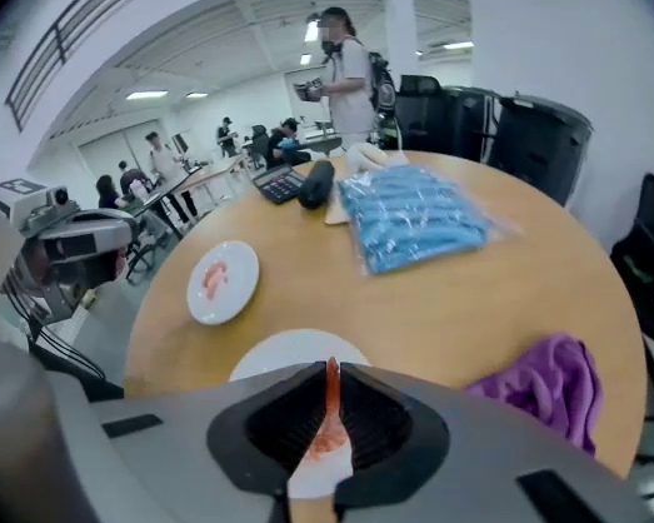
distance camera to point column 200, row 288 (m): 0.27
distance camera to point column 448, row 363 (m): 0.15
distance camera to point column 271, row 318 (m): 0.22
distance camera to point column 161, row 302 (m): 0.28
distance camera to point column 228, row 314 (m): 0.22
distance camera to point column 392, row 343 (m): 0.17
